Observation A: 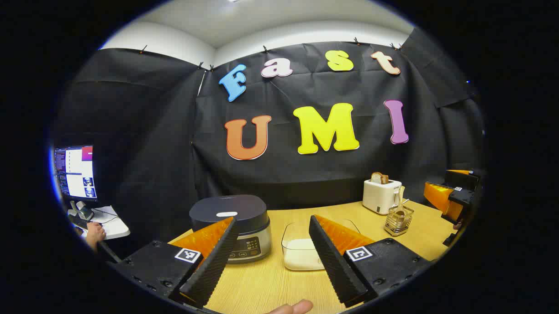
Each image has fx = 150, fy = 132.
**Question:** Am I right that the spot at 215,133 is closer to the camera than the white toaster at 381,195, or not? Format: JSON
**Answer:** {"result": false}

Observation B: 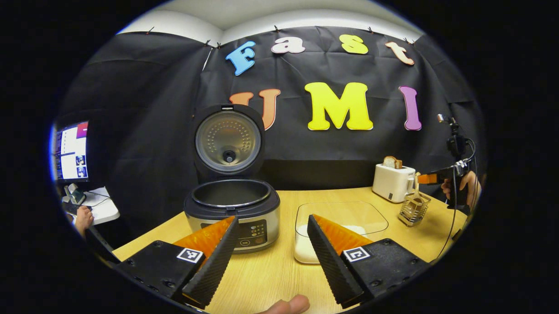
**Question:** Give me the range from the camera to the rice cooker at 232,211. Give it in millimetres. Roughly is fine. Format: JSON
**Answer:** {"result_mm": 220}

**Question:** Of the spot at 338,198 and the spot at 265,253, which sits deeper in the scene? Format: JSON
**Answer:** {"result": "spot at 338,198"}

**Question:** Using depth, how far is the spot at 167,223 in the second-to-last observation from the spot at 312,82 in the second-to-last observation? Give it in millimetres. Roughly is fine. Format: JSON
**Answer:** {"result_mm": 1348}

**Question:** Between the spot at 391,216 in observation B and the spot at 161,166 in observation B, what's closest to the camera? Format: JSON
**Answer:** {"result": "spot at 391,216 in observation B"}

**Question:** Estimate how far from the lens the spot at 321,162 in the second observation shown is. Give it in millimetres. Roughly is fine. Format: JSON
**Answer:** {"result_mm": 675}

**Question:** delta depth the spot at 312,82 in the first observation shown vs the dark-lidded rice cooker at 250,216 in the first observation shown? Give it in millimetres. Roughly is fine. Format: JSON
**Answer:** {"result_mm": 455}

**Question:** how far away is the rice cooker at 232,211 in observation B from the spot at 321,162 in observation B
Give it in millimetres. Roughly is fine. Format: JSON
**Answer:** {"result_mm": 540}

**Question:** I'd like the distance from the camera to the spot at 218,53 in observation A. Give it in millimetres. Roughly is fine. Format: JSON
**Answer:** {"result_mm": 1023}

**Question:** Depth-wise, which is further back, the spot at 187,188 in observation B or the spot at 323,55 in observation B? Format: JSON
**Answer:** {"result": "spot at 187,188 in observation B"}

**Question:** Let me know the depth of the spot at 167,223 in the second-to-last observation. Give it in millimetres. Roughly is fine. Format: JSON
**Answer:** {"result_mm": 632}

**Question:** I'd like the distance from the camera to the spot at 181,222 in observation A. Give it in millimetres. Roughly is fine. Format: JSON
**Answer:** {"result_mm": 714}

